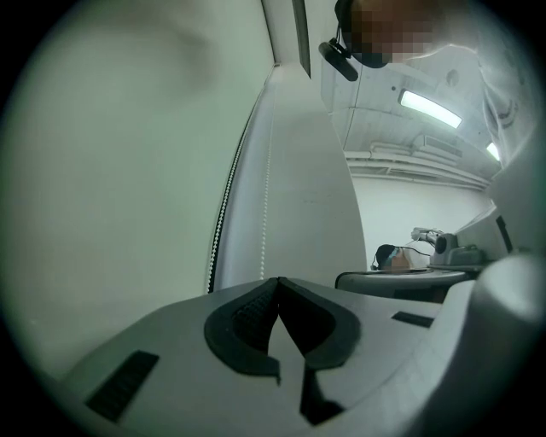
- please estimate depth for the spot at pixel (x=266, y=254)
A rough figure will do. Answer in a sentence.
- I'd estimate 18cm.
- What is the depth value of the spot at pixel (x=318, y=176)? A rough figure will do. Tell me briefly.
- Close to 21cm.
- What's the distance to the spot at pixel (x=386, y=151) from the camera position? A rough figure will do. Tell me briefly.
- Depth: 135cm.
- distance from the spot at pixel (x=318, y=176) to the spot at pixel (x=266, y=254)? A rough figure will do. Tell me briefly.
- Just about 16cm.
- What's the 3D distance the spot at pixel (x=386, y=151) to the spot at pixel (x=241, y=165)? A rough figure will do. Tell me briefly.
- Best guess: 212cm.
